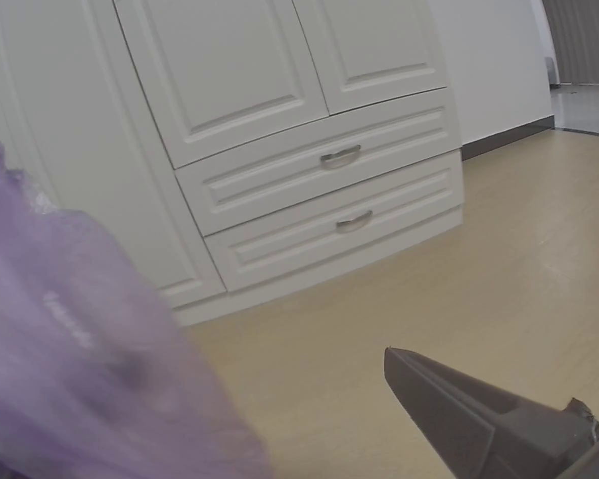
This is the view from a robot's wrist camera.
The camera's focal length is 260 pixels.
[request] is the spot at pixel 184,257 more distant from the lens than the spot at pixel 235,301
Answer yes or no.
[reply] no
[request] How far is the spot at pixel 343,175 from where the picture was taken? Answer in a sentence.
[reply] The distance from the camera to the spot at pixel 343,175 is 657 mm.
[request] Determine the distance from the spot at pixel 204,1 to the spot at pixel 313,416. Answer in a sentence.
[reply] A string stretched from the spot at pixel 204,1 to the spot at pixel 313,416 would measure 886 mm.
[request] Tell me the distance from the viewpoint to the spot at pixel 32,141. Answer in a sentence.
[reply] Measured from the camera, the spot at pixel 32,141 is 422 mm away.
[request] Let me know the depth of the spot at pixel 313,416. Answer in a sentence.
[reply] By my estimate, the spot at pixel 313,416 is 430 mm from the camera.
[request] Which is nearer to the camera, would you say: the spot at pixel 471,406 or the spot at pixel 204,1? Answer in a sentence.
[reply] The spot at pixel 471,406 and the spot at pixel 204,1 differ in depth, and the closer of them is the spot at pixel 471,406.
